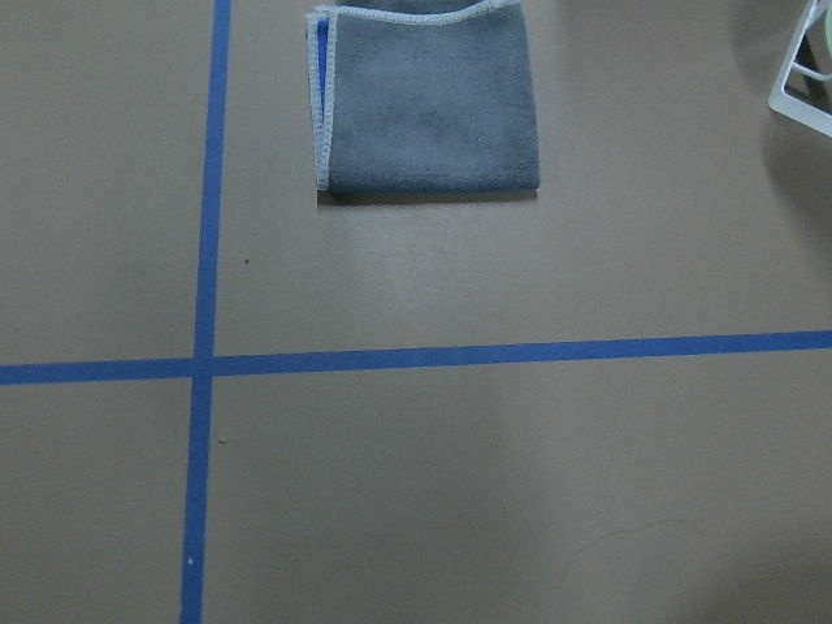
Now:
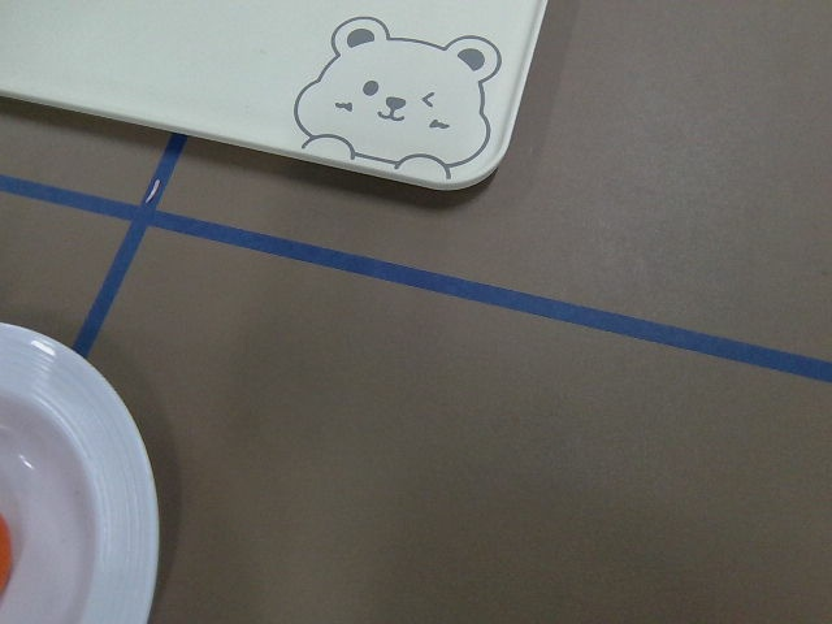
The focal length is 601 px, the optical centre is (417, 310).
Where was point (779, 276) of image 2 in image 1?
[99, 286]
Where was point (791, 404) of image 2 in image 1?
[110, 410]
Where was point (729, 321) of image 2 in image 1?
[51, 345]
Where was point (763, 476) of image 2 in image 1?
[85, 488]
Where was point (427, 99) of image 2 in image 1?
out of view
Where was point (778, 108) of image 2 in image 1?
[100, 115]
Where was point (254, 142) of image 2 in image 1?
out of view
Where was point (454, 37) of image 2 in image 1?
out of view
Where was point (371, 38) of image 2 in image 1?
out of view
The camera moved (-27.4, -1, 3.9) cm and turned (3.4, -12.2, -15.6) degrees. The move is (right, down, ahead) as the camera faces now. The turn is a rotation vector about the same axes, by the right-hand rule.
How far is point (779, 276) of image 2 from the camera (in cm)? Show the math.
In image 1: (99, 286)
Lens distortion: small
Without the rotation = (99, 286) rotated by (-3.4, 12.2, 15.6) degrees = (259, 261)
Parallax in x = 259 - 779 = -520 px
Pixels from centre = 259 - 417 = -158 px
Depth = (focal length × move right - pixels from centre × move ahead) / parallax = (601 × (-27.4) - (-158) × 3.9) / (-520) = (-16467.4 - (-616.2)) / (-520) = -15851.2 / (-520) = 30.5 cm
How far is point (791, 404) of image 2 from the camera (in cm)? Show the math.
In image 1: (110, 410)
Lens distortion: small
Without the rotation = (110, 410) rotated by (-3.4, 12.2, 15.6) degrees = (236, 373)
Parallax in x = 236 - 791 = -555 px
Pixels from centre = 236 - 417 = -181 px
Depth = (focal length × move right - pixels from centre × move ahead) / parallax = (601 × (-27.4) - (-181) × 3.9) / (-555) = (-16467.4 - (-705.9)) / (-555) = -15761.5 / (-555) = 28.4 cm
